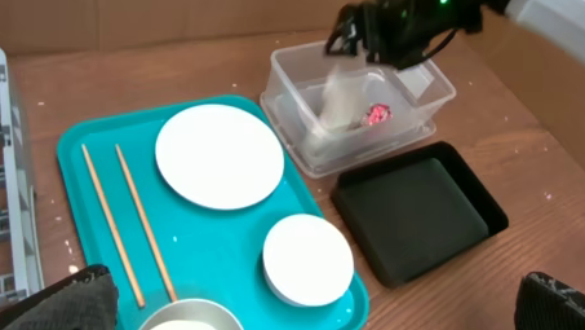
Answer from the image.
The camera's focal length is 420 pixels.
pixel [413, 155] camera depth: 73.1 centimetres
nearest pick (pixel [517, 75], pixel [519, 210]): pixel [519, 210]
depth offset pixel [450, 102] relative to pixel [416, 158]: 15.3 centimetres
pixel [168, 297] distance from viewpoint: 51.2 centimetres
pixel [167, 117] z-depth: 65.2 centimetres
